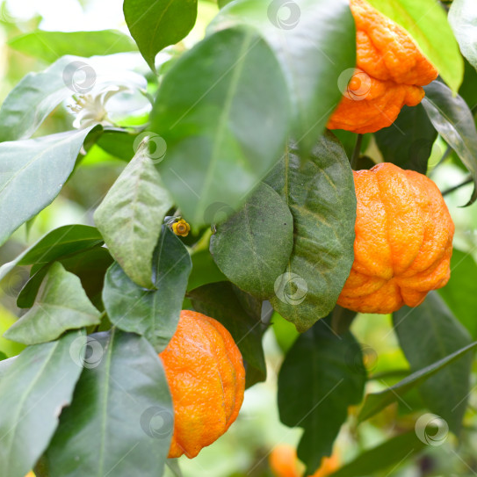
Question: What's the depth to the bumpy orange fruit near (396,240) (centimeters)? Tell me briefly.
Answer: Estimated at 45 centimeters.

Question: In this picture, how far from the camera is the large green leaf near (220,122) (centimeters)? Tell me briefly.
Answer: Approximately 33 centimeters.

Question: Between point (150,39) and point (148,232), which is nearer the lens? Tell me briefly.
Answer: That's point (148,232).

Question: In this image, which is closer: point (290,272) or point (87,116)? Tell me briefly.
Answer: Point (290,272) is nearer the lens.

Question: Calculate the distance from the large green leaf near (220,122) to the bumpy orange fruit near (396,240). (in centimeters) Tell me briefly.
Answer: Somewhere around 14 centimeters.

